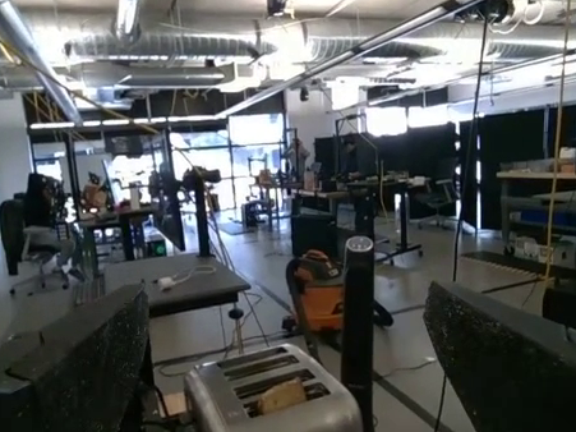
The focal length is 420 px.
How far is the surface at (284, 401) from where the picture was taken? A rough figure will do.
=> 0.6 metres.
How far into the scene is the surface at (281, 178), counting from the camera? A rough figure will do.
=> 5.5 metres.
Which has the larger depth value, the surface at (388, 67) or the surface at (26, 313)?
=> The surface at (388, 67).
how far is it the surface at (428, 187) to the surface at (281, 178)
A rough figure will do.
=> 1.9 metres.
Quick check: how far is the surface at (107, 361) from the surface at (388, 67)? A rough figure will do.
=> 6.0 metres.
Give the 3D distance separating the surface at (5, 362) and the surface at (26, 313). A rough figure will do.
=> 1.6 metres.
